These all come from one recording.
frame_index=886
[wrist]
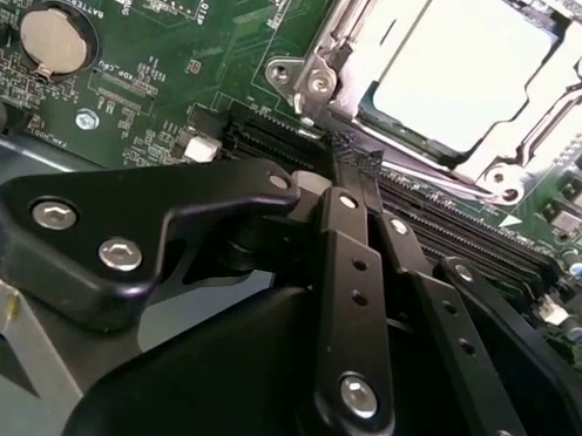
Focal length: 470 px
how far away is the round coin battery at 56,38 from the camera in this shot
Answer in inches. 5.5 inches
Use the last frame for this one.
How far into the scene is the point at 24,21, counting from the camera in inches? 5.5 inches
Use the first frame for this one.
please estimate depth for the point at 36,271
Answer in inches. 2.7 inches
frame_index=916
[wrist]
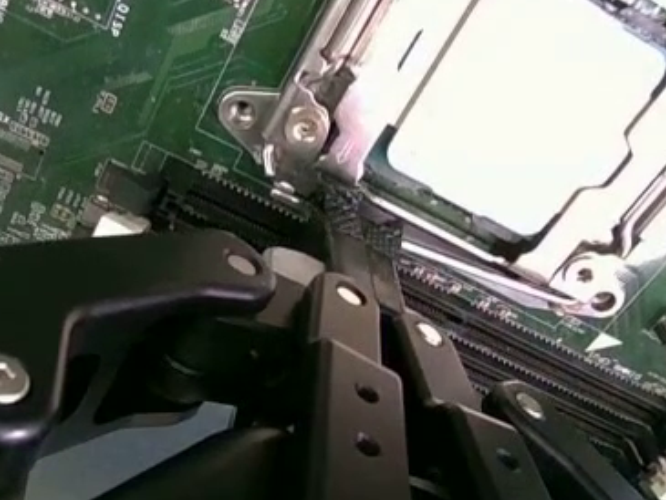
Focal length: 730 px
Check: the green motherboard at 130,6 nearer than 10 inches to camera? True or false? True
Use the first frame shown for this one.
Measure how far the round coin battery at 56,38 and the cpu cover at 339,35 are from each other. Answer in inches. 3.4 inches
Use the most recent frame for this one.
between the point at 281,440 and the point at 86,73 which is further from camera The point at 86,73
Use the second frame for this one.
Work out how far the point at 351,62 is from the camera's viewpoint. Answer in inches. 5.5 inches
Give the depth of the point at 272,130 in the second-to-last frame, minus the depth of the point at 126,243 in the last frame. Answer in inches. 2.2 inches
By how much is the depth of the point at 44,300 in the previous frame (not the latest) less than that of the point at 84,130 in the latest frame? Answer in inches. 3.1 inches
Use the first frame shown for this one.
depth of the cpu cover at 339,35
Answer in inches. 5.3 inches
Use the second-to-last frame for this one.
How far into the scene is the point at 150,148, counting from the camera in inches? 6.6 inches
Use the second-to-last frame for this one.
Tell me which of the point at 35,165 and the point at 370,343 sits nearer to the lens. The point at 370,343
